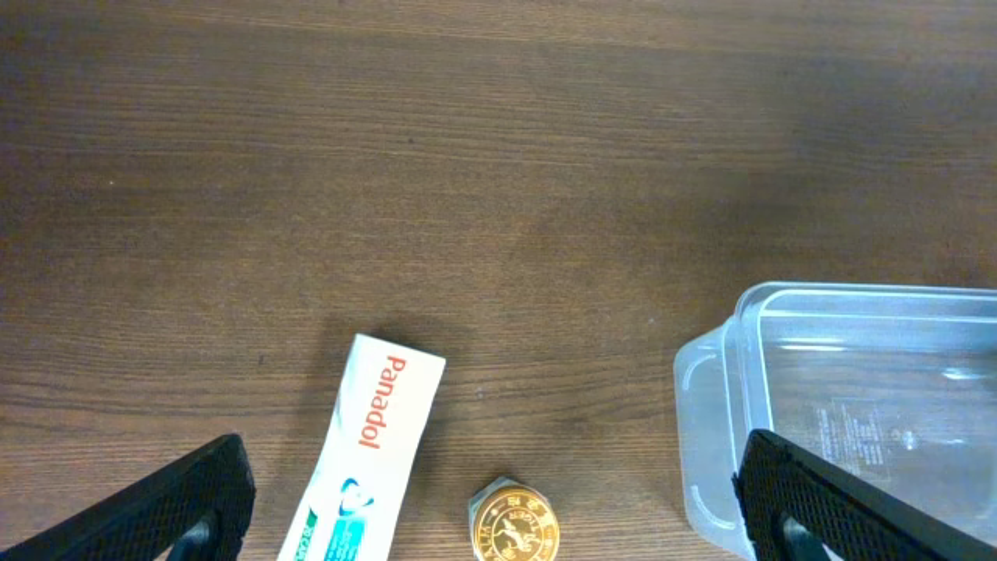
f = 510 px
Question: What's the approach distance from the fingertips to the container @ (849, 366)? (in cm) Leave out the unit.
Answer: 19.5

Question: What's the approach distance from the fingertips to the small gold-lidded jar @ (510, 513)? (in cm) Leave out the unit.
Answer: 8.9

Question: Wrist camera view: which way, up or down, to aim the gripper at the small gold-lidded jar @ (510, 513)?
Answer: down

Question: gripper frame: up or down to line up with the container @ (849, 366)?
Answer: down

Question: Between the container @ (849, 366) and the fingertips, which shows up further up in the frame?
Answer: the container @ (849, 366)

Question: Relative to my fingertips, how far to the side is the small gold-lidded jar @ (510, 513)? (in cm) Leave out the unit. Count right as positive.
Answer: +0.5

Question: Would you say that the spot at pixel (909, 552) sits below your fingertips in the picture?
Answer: yes

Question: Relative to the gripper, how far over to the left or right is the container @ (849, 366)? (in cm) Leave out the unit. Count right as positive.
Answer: +22.5

